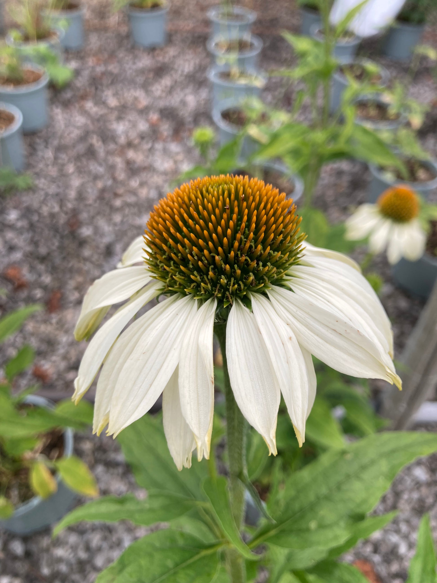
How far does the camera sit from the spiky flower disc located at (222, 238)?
159 mm.
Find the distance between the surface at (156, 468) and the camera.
210 mm.
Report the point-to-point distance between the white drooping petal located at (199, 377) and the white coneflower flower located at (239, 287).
27 mm.
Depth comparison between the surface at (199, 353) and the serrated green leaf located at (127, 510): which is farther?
The serrated green leaf located at (127, 510).
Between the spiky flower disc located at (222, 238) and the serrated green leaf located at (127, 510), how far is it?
86 mm.
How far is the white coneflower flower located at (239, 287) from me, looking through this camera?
153 mm.
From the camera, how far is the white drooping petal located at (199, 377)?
139 mm.
